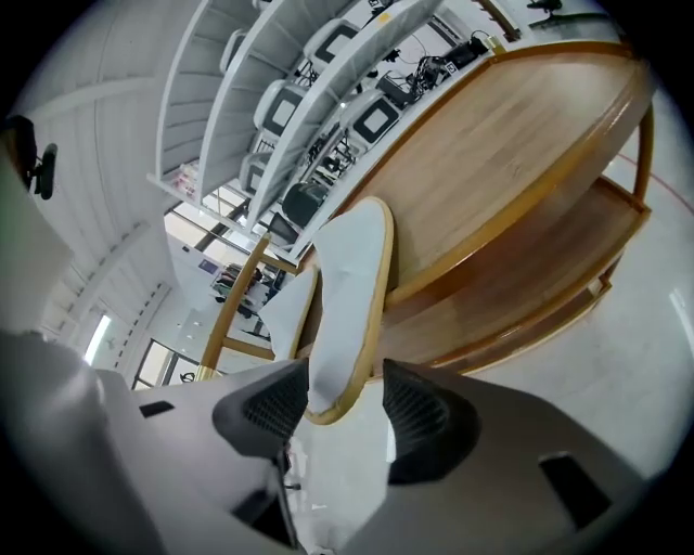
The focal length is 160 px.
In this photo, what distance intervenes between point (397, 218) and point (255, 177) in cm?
116.0

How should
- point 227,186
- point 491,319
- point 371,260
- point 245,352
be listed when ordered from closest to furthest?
point 371,260, point 491,319, point 245,352, point 227,186

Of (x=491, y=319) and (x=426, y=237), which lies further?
(x=491, y=319)

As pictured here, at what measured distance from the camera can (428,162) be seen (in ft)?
0.49

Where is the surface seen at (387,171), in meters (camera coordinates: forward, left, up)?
(0.231, -0.068, 0.179)

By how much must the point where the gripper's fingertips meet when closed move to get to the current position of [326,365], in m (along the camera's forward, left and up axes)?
(0.003, 0.006, -0.007)

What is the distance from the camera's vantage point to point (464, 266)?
0.236 ft

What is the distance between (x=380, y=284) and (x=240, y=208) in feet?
21.94

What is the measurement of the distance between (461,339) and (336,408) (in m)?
0.24

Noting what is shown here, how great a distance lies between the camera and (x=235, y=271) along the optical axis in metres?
3.41

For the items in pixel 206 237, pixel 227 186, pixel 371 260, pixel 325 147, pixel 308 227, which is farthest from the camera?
pixel 227 186

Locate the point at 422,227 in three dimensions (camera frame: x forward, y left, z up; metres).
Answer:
(0.125, -0.064, 0.046)

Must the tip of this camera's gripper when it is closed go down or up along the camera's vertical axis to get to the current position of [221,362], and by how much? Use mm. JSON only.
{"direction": "down", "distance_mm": 1445}

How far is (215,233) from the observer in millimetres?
4029

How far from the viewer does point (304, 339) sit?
21.3 centimetres

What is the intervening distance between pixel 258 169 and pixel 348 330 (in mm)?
1189

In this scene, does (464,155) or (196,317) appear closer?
(464,155)

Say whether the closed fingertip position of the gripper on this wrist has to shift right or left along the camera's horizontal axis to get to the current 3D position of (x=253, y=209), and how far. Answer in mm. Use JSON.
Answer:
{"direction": "left", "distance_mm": 539}

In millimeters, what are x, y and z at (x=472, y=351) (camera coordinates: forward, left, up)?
(205, -195, -107)

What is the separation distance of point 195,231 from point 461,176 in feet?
19.10

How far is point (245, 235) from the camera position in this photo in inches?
39.63

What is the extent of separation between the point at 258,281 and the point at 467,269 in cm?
446.9

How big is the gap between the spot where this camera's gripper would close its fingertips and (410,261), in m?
0.09

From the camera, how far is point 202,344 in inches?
93.01

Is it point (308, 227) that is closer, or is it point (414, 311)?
point (414, 311)

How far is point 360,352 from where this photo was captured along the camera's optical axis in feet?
0.30

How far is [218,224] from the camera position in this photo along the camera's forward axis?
426.5 cm
